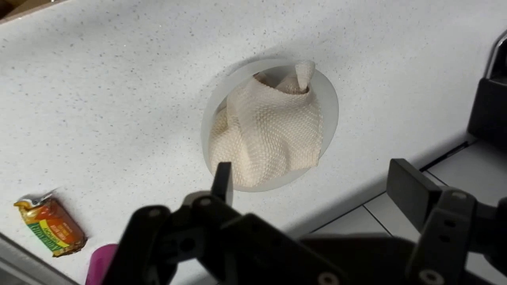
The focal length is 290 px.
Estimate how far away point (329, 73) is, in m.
0.464
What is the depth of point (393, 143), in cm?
64.0
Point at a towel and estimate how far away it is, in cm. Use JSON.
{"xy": [266, 129], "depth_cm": 34.2}
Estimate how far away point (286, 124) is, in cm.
34.8
